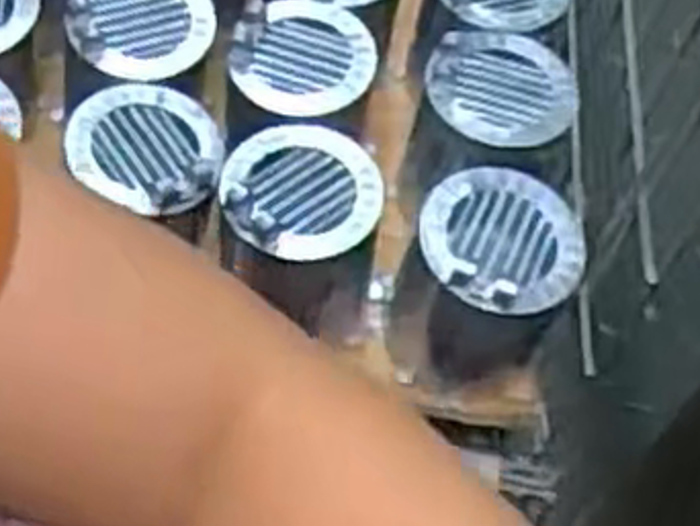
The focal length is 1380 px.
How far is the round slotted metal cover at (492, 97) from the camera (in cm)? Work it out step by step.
Edges: (424, 90), (577, 90)
True size ≈ 9.1 cm
Size in pixels = 577 - 424 = 153 px
Distance = focal length · true size / size in pixels = 1380 · 9.1 / 153 = 82.1 cm
